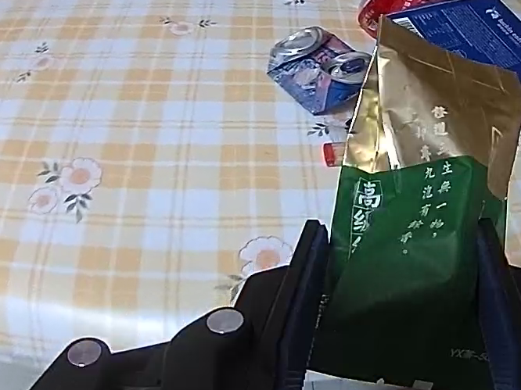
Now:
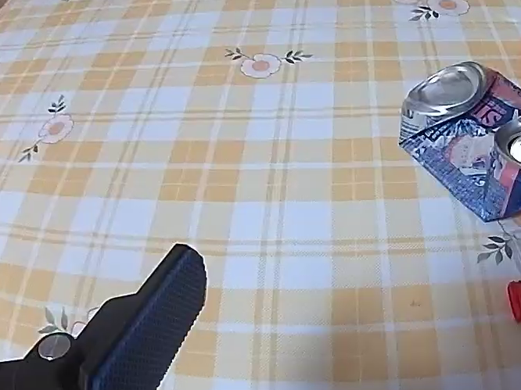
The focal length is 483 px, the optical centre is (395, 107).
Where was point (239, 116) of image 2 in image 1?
[168, 56]
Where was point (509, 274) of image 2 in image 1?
[324, 141]
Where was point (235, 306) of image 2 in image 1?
[164, 153]
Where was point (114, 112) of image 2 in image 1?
[84, 52]
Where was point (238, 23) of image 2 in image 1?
[168, 1]
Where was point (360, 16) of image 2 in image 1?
[250, 0]
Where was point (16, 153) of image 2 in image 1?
[13, 77]
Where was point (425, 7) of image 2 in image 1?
out of view
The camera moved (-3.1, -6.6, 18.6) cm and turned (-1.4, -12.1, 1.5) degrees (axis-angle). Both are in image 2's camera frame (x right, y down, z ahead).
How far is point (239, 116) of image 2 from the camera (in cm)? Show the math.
Match in image 1: (168, 56)
Lens distortion: too large to triangulate
Depth ≈ 31.3 cm
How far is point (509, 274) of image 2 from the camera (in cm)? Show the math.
Match in image 1: (324, 141)
Lens distortion: too large to triangulate
Depth ≈ 23.5 cm
